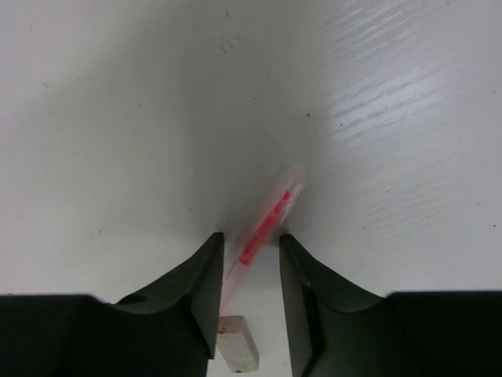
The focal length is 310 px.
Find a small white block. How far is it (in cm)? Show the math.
Location: (234, 341)
Endpoints: (220, 350), (251, 338)
Span in pixels = √((251 − 220)² + (350 − 338)²) = 33 px
Real span ≈ 2.1 cm
Distance = focal length × real span ÷ span in pixels = 310 × 2.1 ÷ 33 = 19.7 cm
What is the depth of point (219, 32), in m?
0.095
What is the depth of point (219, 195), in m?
0.134
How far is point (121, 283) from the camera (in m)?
0.178
